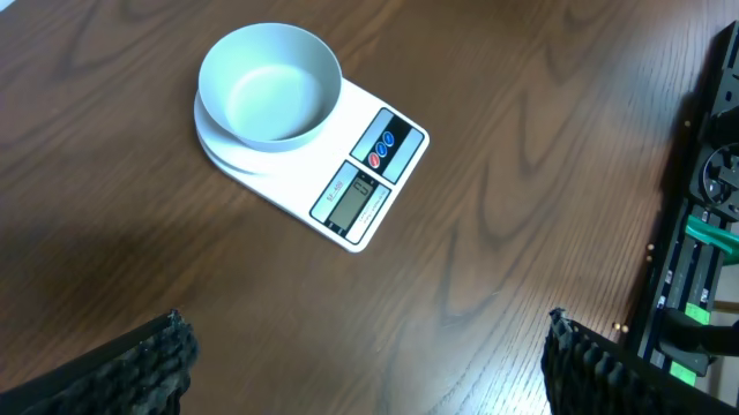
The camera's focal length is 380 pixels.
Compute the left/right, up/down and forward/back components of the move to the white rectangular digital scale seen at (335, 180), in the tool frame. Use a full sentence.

The fingertips will meet the white rectangular digital scale seen at (335, 180) after a gripper-frame move of 3.6 centimetres to the left, 6.4 centimetres down and 26.8 centimetres forward.

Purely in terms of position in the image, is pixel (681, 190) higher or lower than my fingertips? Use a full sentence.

In the image, pixel (681, 190) appears higher than the fingertips.

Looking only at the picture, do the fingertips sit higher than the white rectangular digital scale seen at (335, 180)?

No.

